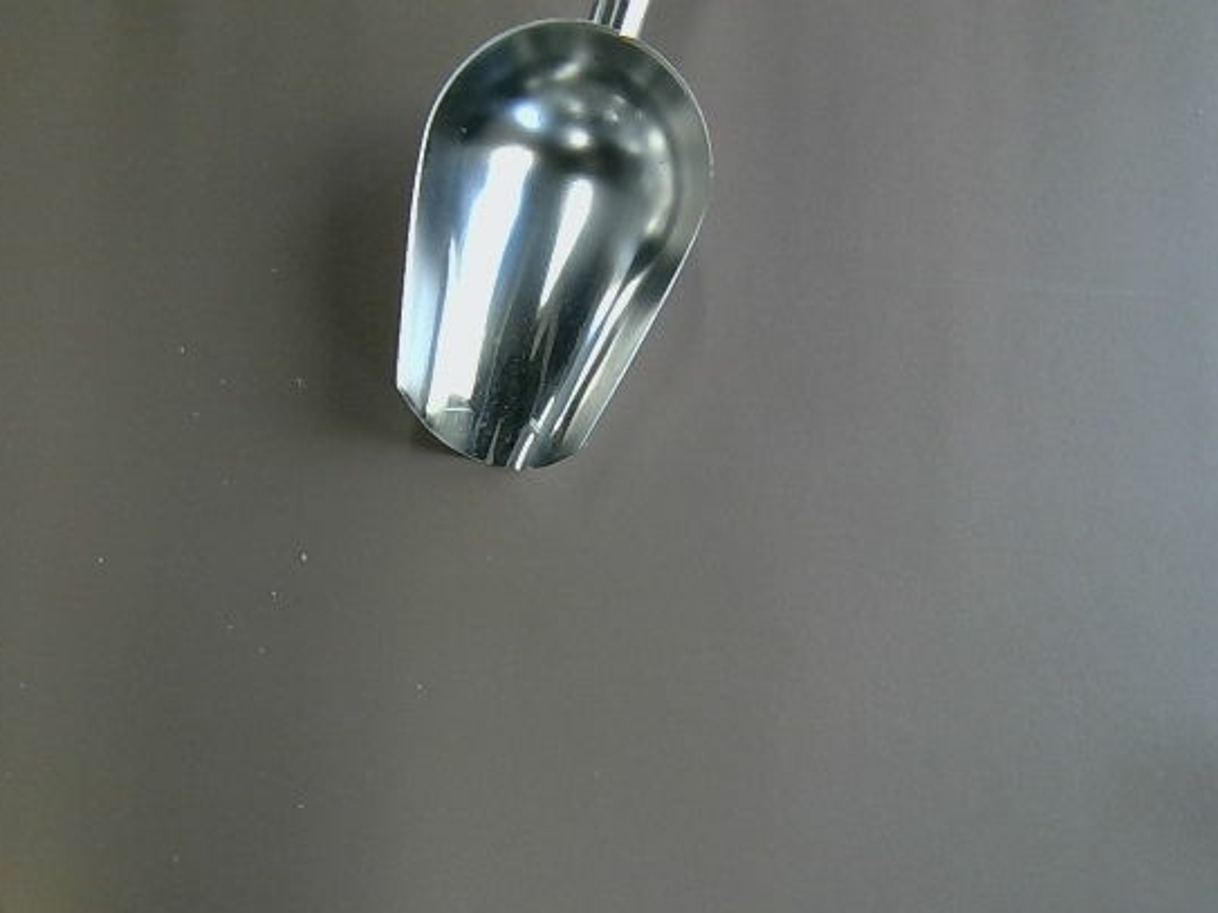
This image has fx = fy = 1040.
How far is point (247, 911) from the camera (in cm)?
35.5
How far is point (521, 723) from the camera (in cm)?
36.6
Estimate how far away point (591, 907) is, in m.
0.361
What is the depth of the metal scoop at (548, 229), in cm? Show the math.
Actual size ≈ 9.5 cm
Endpoints: (412, 207), (686, 253)
Size in pixels = √((686 - 412)² + (253 - 207)²) = 278 px
Distance = focal length × actual size / size in pixels = 1040 × 9.5 / 278 = 35.5 cm
